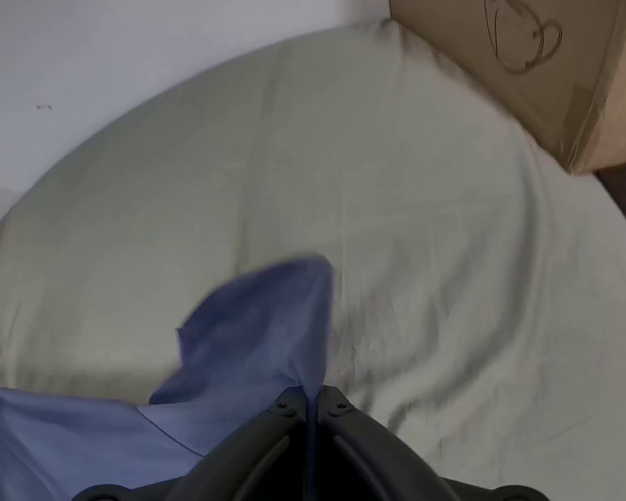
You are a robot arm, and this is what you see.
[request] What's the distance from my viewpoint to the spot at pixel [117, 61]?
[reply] 20.1 inches.
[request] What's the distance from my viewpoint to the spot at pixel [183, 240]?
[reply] 12.2 inches.
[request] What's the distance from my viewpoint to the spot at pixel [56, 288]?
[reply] 13.3 inches.
